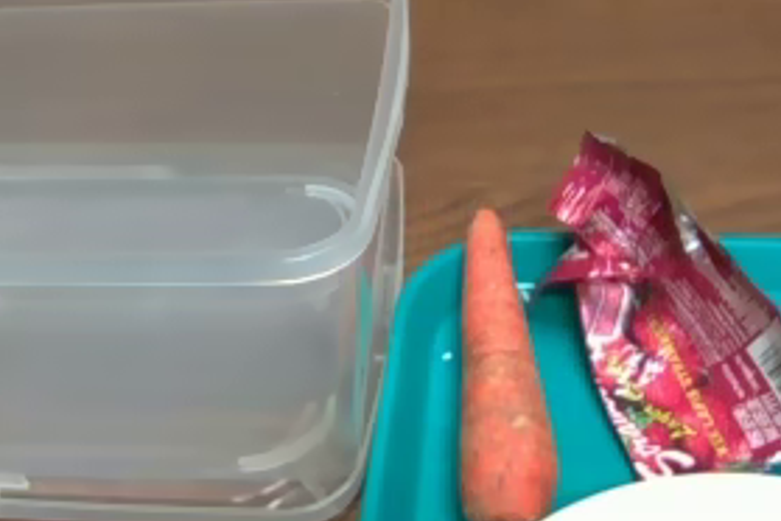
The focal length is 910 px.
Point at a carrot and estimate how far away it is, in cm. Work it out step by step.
Position in the image: (505, 421)
Edge pixels: (463, 375), (538, 375)
Size in the image = 538 - 463 = 75 px
Actual size ~ 2.3 cm
Depth = focal length * actual size / size in the image = 910 * 2.3 / 75 = 27.9 cm
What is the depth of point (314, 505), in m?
0.267
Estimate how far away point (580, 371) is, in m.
0.310
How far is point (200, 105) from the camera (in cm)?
39.9
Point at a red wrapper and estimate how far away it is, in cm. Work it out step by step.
Position in the image: (715, 401)
Edge pixels: (591, 369), (743, 273)
Size in the image = sqrt((743 - 591)**2 + (369 - 273)**2) = 180 px
Actual size ~ 5.8 cm
Depth = focal length * actual size / size in the image = 910 * 5.8 / 180 = 29.3 cm
